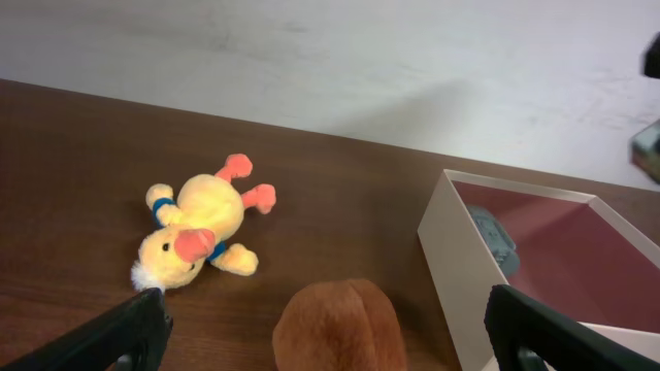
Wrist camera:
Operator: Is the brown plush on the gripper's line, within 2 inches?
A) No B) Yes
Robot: A
